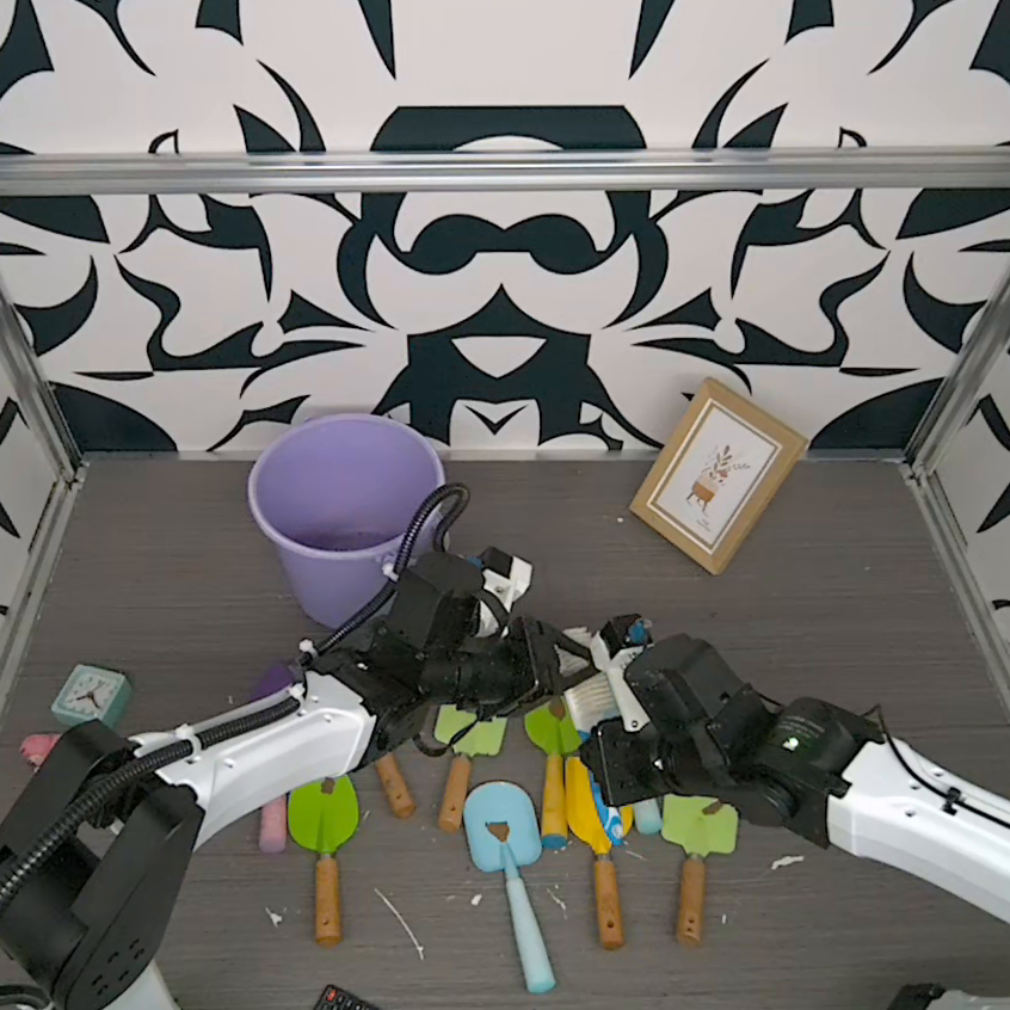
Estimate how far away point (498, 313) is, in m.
1.114
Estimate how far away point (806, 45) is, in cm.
86.5
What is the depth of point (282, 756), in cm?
55.6
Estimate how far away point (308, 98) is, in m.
0.900
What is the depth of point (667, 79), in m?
0.882
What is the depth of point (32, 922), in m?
0.459
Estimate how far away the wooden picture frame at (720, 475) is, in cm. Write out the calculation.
Edge pixels: (676, 541), (764, 409)
Real size ≈ 18.8 cm
Size in the image = √((764 − 676)² + (541 − 409)²) = 159 px
Focal length ≈ 900 px
Depth = focal length × real size ÷ size in the image = 900 × 18.8 ÷ 159 = 106.4 cm
